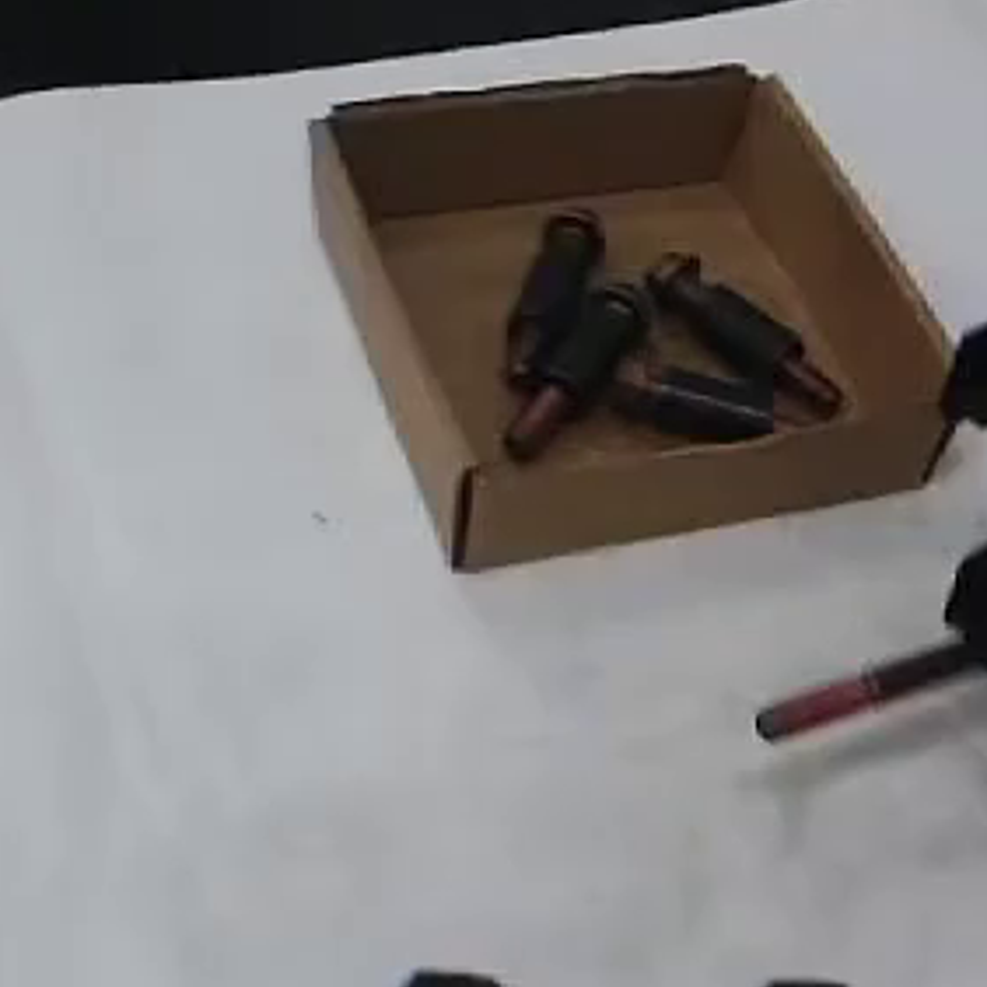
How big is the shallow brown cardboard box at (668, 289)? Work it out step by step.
Physical size ≈ 15.9 cm
Edges: (366, 345), (889, 249)
Size in pixels = √((889 − 366)² + (345 − 249)²) = 532 px
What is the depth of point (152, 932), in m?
0.389
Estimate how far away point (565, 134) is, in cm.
55.6
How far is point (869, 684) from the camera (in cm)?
43.8
